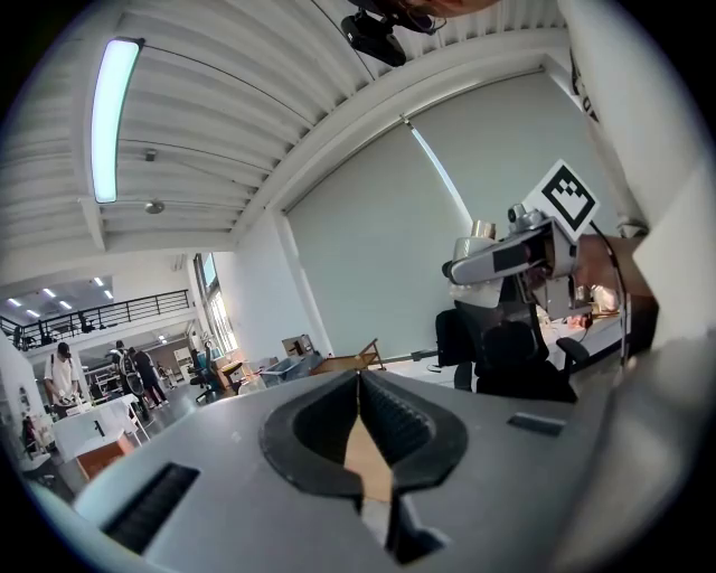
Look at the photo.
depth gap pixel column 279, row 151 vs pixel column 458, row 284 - 1.30 metres
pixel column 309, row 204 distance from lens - 1.89 metres
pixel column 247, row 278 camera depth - 2.46 metres
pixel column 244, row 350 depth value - 3.08 metres
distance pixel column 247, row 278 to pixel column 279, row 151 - 1.91 metres
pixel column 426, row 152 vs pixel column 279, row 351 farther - pixel column 279, row 351
